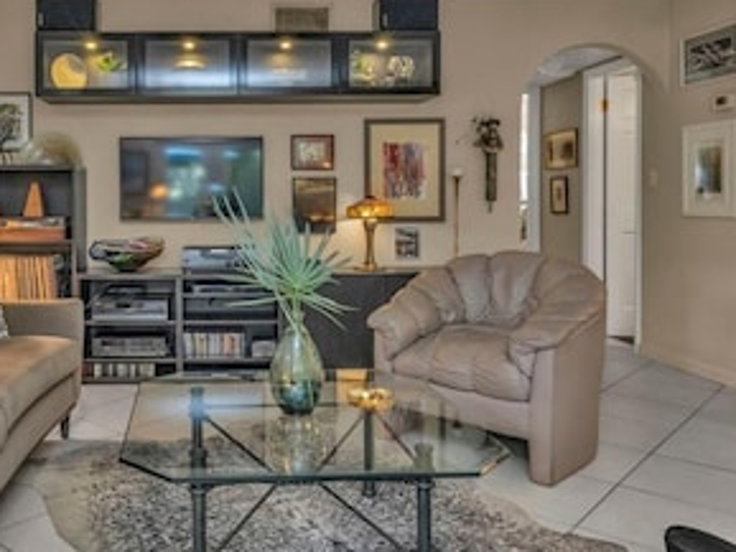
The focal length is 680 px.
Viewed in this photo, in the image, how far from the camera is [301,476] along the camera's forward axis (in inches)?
77.1

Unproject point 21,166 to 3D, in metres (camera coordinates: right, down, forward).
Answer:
(-2.21, -0.70, 3.96)

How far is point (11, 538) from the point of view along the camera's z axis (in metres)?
2.26

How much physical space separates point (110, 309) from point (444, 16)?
3054 millimetres

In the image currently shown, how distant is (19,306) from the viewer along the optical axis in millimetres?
3158

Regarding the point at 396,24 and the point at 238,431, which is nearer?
the point at 238,431

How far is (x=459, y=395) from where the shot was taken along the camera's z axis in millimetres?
3283

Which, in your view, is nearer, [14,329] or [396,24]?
[14,329]

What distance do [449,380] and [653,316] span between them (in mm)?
2822

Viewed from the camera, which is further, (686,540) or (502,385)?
(502,385)

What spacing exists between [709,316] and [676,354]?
0.41 meters

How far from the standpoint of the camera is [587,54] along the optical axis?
19.7 ft

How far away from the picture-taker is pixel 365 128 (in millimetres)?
4888

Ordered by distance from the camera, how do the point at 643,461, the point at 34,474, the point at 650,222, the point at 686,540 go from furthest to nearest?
the point at 650,222, the point at 643,461, the point at 34,474, the point at 686,540

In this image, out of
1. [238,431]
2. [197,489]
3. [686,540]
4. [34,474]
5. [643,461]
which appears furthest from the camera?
[643,461]

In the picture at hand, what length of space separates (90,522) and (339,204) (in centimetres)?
294

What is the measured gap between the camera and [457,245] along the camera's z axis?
5.10m

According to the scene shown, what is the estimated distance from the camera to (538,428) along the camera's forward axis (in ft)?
10.2

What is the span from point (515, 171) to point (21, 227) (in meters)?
3.39

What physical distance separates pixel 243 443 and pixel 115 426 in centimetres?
157

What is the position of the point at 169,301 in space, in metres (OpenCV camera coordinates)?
(-1.32, 0.17, 4.33)

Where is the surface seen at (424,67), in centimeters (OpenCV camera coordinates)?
(32, -137, 464)

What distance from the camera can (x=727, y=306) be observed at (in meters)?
4.96
